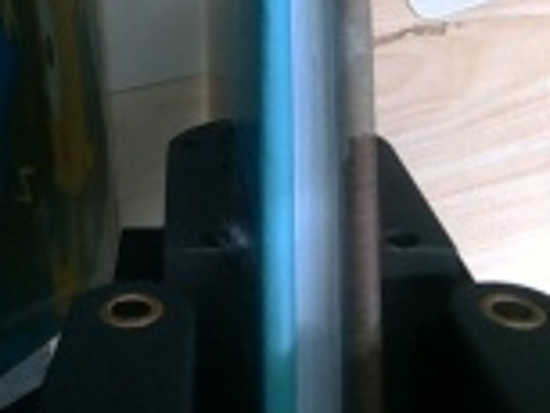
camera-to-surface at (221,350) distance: 0.083 metres
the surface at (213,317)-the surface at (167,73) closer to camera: the surface at (213,317)
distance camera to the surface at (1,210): 0.151 metres
